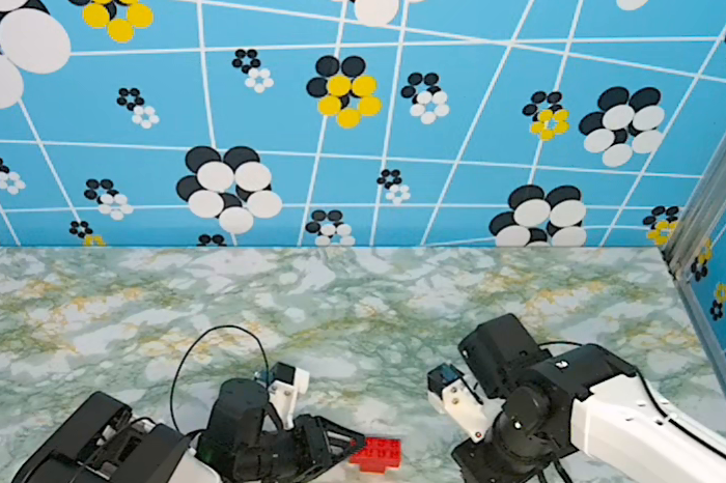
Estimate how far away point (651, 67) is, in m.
1.012
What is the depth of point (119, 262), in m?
1.221
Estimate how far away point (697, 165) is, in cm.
114.1
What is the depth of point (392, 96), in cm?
106.0
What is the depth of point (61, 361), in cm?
110.2
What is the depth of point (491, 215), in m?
1.228
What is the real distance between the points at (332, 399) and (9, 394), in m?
0.449
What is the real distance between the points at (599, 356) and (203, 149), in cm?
66.5
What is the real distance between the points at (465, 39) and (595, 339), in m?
0.471
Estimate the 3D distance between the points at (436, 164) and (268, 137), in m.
0.253
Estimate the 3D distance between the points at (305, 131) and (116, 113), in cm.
26.9
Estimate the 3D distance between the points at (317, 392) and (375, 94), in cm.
42.2
